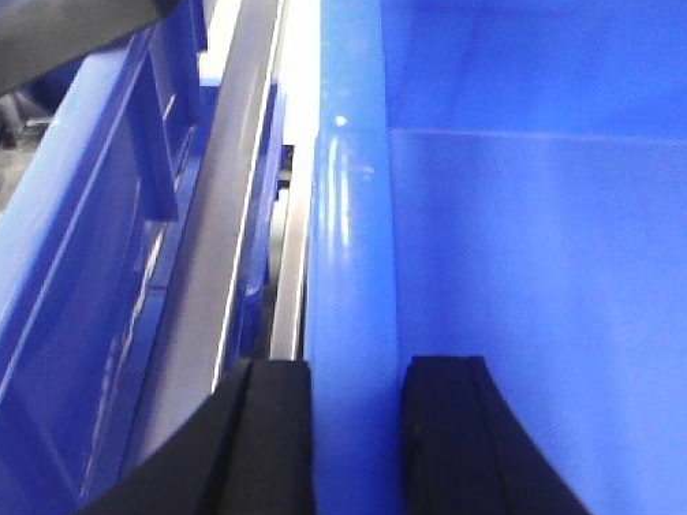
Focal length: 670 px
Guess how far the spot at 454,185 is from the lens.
Roughly 32.9 cm.
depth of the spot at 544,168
Roughly 33.3 cm.
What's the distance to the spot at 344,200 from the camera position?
Roughly 13.3 cm.
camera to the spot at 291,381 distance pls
Roughly 10.2 cm.
